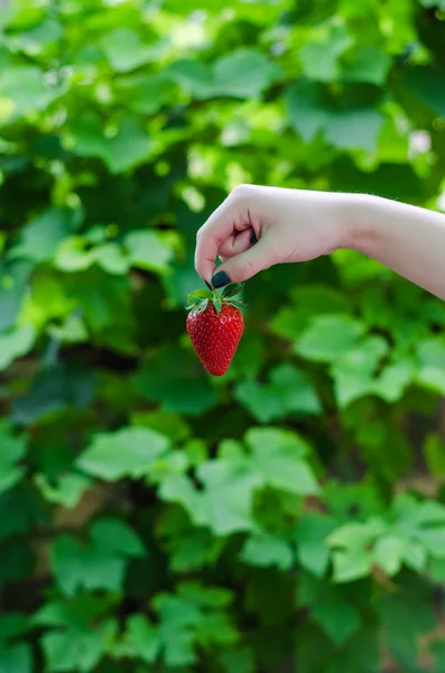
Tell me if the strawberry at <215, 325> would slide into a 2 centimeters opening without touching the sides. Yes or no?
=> No.
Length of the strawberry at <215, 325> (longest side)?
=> It's 5 centimeters long.
